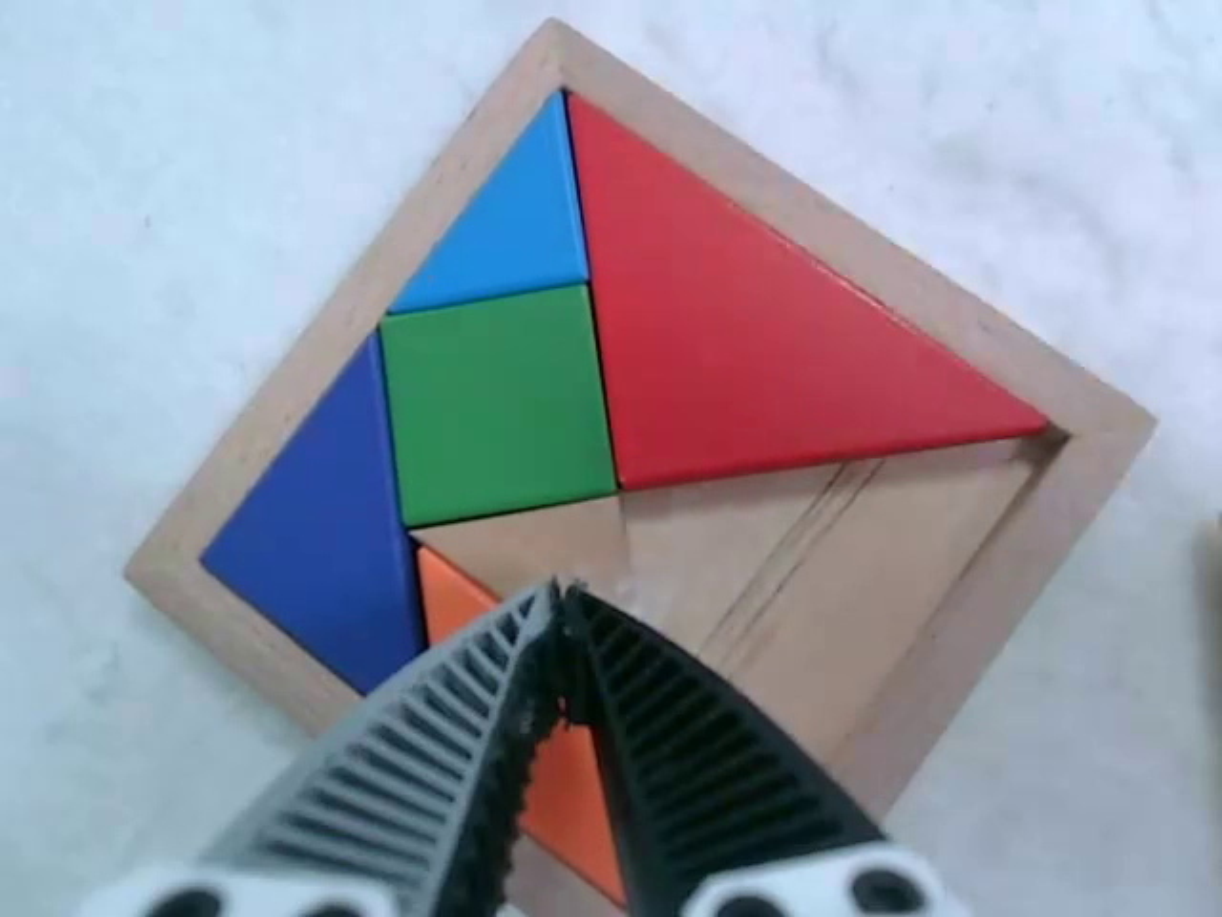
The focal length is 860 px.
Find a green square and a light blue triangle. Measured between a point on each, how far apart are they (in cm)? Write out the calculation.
Green square: pixel (501, 402), depth: about 14.1 cm
Light blue triangle: pixel (505, 220), depth: about 14.4 cm
Difference across the image: about 3.0 cm
Depth difference = 14.4 - 14.1 = 0.3 cm
Straight-line distance = sqrt(difference across the image^2 + depth difference^2) = sqrt(3.0^2 + 0.3^2) = 3.0 cm
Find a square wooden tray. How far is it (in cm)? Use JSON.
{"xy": [1070, 478], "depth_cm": 13.8}
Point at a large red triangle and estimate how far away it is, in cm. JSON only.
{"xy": [764, 327], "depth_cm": 14.0}
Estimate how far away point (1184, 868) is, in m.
0.133
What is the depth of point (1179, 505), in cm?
14.0
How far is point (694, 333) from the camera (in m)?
0.141
